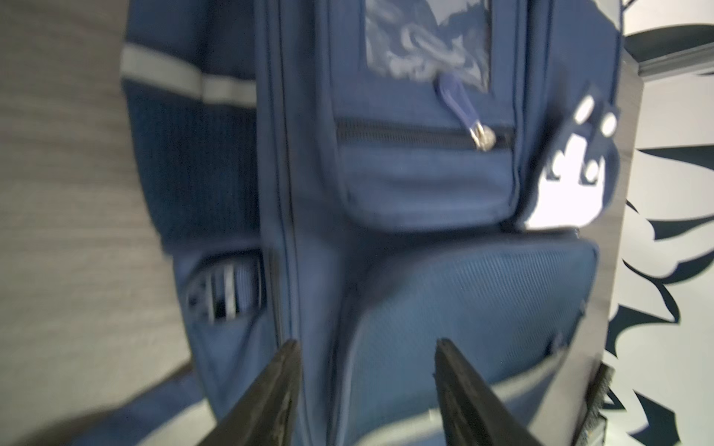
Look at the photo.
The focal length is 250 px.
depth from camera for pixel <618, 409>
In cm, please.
56.9
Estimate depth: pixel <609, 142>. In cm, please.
19.1
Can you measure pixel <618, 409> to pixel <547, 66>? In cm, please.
80.8
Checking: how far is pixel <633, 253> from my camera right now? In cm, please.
55.4
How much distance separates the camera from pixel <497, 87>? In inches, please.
5.3
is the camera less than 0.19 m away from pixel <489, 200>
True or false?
true
